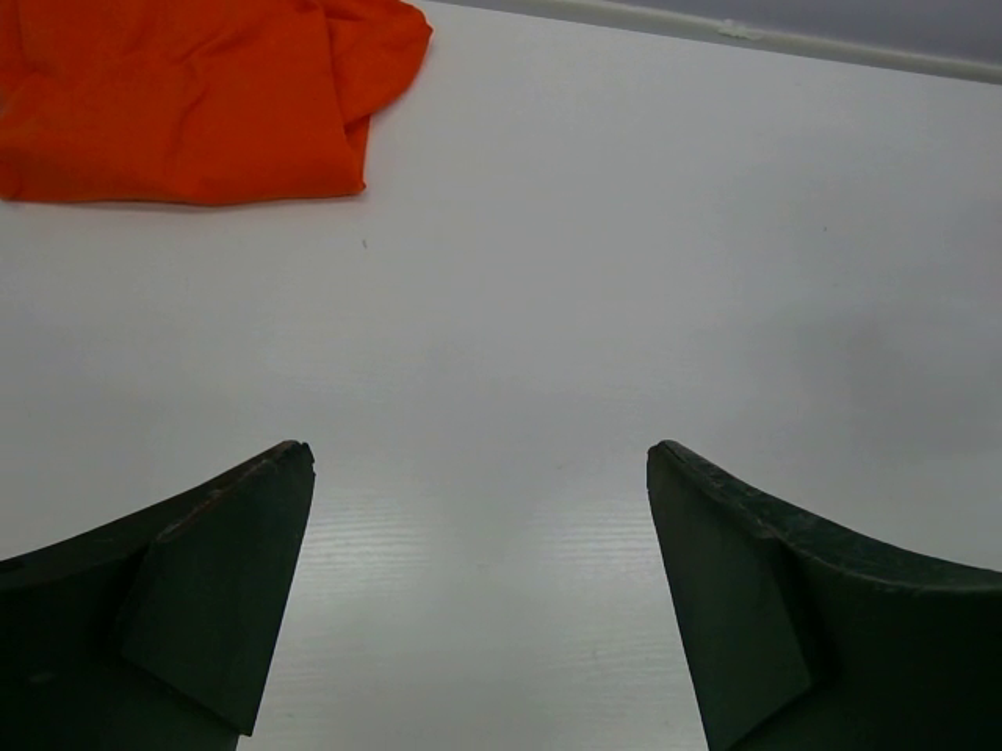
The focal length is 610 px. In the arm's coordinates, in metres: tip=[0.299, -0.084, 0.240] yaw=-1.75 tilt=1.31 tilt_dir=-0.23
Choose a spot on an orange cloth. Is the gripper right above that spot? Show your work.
Orange cloth: at (213, 102)
Where the gripper would land: (432, 568)
Offset right in the picture ≈ -0.162 m
Offset up in the picture ≈ 0.297 m
Picture right, in the arm's axes = (cos(yaw), sin(yaw)) = (cos(-1.75), sin(-1.75)) = (-0.178, -0.984)
Picture up, in the arm's axes = (-sin(yaw), cos(yaw)) = (0.984, -0.178)
Move = offset right × picture right + offset up × picture up = -0.162 × (-0.178, -0.984) + 0.297 × (0.984, -0.178) = (0.321, 0.107) m
Goal = tip + move = (0.299, -0.084) + (0.321, 0.107) = (0.620, 0.023) m
Length of the move = √(0.321² + 0.107²) = 0.338 m
Lined up (within 0.02 m)? 0.338 ≥ 0.02, so no
